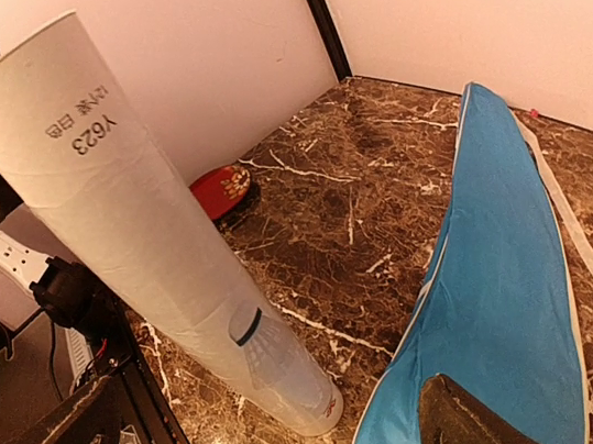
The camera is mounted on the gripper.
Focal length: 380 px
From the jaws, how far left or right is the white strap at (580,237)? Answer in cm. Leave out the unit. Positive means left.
-37.0
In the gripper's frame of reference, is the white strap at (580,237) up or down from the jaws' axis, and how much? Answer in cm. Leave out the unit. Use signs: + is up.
-8.9
